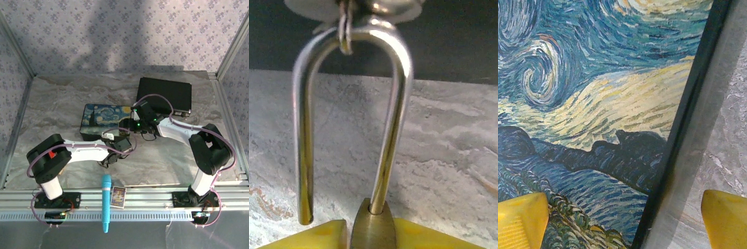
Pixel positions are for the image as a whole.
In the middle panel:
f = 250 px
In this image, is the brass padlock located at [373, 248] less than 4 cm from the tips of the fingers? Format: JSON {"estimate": true}
